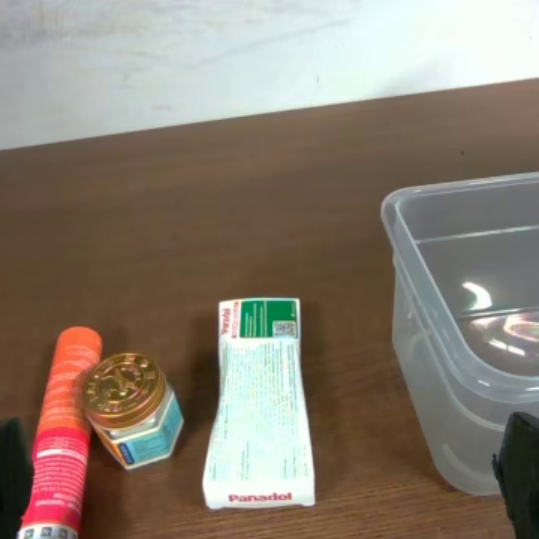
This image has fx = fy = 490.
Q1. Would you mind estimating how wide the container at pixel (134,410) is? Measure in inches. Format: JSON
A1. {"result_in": 1.6}

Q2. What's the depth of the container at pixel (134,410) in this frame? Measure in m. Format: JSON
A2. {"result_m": 0.231}

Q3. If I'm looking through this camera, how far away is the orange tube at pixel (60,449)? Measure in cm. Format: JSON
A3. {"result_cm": 23.5}

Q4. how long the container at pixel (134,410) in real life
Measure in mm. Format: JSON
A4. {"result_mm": 60}

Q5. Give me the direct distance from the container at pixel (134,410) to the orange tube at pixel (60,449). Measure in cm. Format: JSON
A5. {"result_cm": 4.2}

